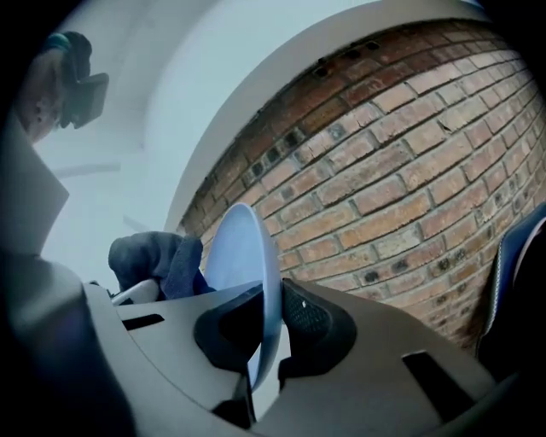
Operator: distance camera the point at (365, 236)
Measure in inches. Leave out the unit.
Robot: 10.4
Operator: how far between the point at (214, 118) and the point at (365, 236)
Measure in inches. Leave out the unit.
Robot: 17.8
Operator: Any idea how far the point at (184, 205) is from the point at (284, 205)? Measure in inches. Leave out the unit.
Robot: 19.7
Operator: I'd like the distance from the camera to the point at (214, 118). Measure in inches. Leave out the unit.
Robot: 9.7
Operator: Which sits further from the lens, the point at (184, 205) or the point at (201, 155)?
Robot: point at (184, 205)
Operator: Tell me if the point at (284, 205) is farther away than the point at (210, 209).
Robot: nope
